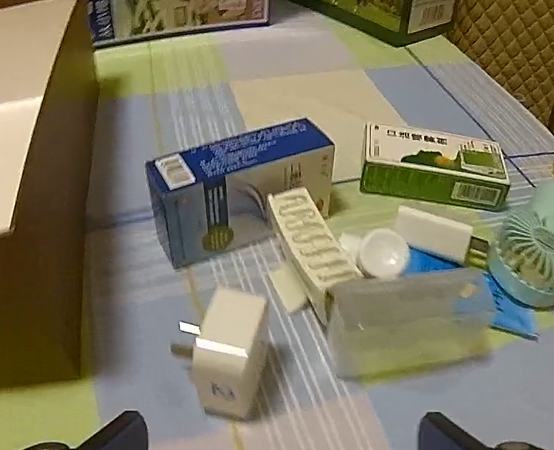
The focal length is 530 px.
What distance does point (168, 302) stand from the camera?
0.330m

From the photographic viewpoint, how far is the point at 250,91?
1.711 ft

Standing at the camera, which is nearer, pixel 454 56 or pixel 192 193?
pixel 192 193

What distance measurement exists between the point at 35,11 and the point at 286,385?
411 millimetres

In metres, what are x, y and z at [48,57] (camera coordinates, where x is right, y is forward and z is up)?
(-0.226, 0.482, 0.172)

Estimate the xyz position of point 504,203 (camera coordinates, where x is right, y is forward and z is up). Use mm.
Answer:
(181, 400, 21)

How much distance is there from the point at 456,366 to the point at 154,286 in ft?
0.647

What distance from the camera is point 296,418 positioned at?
273 mm

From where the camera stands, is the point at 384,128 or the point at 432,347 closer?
the point at 432,347

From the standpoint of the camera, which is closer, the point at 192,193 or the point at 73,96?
the point at 192,193

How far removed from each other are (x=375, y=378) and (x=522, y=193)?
0.237 metres

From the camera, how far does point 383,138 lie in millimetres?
416

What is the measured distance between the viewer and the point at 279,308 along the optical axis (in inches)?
12.98

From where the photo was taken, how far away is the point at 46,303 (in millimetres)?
237

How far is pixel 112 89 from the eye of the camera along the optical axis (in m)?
0.520

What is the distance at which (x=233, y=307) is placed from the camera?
9.98 inches

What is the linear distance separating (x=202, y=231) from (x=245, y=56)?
30.5cm

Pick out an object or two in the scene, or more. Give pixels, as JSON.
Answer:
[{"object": "clear plastic case", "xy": [406, 323]}]
